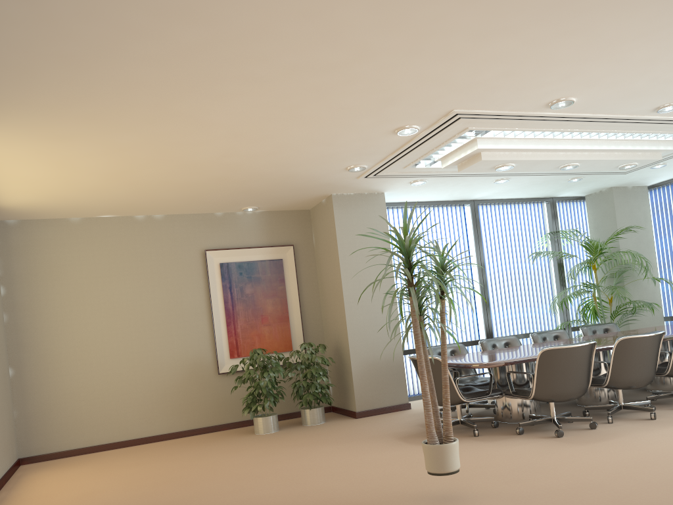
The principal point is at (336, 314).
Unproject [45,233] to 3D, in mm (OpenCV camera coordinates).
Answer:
(-3713, -1024, 7384)

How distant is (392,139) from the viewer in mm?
5734

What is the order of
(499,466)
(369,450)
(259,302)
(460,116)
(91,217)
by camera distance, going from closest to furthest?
(499,466) → (460,116) → (369,450) → (91,217) → (259,302)

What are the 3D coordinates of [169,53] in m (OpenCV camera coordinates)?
(-1.02, -1.59, 3.54)

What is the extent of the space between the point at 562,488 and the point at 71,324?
6.13 m

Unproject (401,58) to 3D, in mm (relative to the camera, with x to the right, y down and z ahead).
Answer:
(443, -1751, 3967)

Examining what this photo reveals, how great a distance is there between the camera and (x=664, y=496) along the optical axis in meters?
3.58

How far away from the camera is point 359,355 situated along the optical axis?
7.83 metres

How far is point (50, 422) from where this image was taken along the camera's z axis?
7281 millimetres

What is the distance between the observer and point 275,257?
8.44 metres

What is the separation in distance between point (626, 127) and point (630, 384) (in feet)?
9.10

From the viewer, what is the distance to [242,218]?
27.3ft

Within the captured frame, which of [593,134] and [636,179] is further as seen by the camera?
[636,179]

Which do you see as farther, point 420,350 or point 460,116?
point 460,116

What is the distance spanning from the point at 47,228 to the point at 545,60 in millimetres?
6138

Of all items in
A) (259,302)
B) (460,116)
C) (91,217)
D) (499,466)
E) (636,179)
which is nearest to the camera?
(499,466)

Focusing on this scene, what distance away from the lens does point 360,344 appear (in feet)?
25.7

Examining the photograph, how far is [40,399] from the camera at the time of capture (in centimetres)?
726

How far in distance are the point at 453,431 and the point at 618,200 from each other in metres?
5.78

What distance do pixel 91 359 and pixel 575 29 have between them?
648 centimetres

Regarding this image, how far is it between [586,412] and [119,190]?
5.64 metres

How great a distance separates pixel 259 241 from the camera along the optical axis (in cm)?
838

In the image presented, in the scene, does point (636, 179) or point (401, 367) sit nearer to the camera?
point (401, 367)
